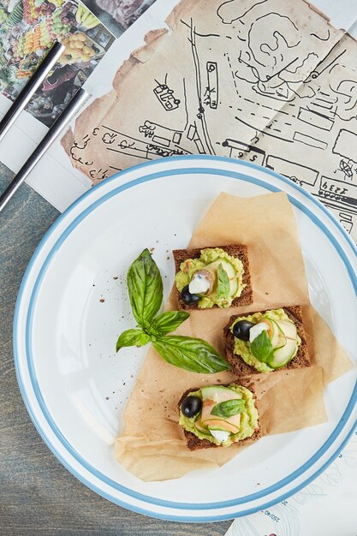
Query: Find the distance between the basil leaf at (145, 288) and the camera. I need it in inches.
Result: 22.7 inches
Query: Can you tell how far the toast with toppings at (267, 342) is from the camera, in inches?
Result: 22.0 inches
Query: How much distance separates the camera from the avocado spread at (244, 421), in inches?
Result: 22.8 inches
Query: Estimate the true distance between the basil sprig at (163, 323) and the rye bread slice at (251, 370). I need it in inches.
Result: 2.9 inches
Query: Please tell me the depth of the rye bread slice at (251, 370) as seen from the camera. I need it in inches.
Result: 23.2 inches
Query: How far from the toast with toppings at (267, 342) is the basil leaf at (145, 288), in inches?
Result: 3.8 inches
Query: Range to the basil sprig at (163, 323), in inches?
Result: 22.8 inches
